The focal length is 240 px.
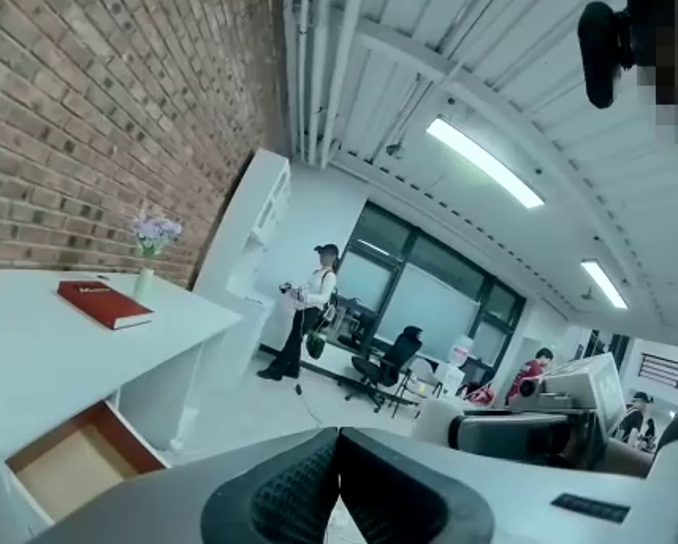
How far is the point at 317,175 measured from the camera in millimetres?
3383

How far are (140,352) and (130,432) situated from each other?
19.8 centimetres

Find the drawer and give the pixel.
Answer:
(70, 465)

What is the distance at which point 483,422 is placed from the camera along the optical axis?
0.13 m

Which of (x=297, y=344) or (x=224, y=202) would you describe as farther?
(x=297, y=344)

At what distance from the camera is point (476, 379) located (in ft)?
12.64

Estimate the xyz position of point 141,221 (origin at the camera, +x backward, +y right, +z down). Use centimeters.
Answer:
(-74.6, -72.5, -21.4)

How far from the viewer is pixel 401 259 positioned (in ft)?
12.58

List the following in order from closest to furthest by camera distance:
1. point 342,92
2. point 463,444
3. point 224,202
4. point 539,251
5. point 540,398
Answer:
point 463,444 → point 540,398 → point 224,202 → point 342,92 → point 539,251

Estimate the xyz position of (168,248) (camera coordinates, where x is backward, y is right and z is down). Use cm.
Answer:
(-138.9, -111.0, -18.9)

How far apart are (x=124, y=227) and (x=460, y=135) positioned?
2.30m

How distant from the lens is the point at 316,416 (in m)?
2.00

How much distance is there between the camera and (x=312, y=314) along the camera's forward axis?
258.9cm

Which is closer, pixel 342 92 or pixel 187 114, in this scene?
pixel 187 114

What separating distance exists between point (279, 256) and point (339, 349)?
5.184ft

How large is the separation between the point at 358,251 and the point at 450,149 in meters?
1.91

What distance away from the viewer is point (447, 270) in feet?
12.83

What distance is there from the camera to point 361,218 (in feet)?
12.43
